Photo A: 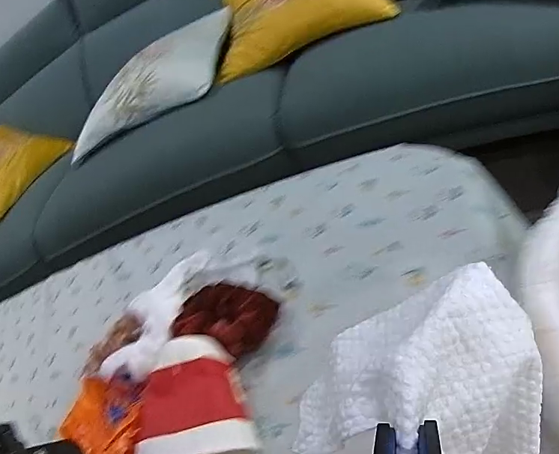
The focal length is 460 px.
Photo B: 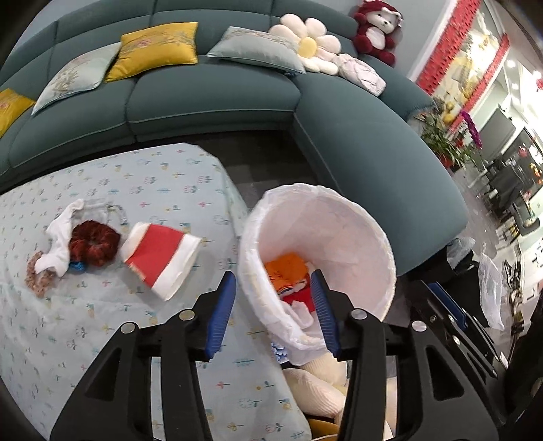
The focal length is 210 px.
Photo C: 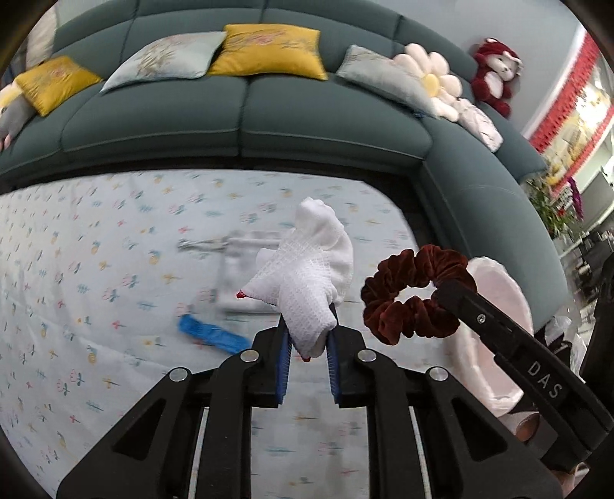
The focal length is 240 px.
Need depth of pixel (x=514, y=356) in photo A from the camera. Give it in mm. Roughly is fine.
116 mm
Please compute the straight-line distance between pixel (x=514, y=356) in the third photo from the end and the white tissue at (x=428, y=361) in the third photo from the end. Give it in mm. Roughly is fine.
25 mm
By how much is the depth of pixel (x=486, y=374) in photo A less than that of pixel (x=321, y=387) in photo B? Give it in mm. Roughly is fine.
164 mm
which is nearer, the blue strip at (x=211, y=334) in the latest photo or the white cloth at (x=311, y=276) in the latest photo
the white cloth
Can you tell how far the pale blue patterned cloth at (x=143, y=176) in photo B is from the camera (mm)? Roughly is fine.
305 mm
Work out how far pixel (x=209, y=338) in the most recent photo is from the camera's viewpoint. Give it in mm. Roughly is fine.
195 mm
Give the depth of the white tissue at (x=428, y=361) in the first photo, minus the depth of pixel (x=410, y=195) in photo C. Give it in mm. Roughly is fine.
-994 mm
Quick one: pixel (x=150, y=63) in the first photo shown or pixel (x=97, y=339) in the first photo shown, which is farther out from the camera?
pixel (x=150, y=63) in the first photo shown
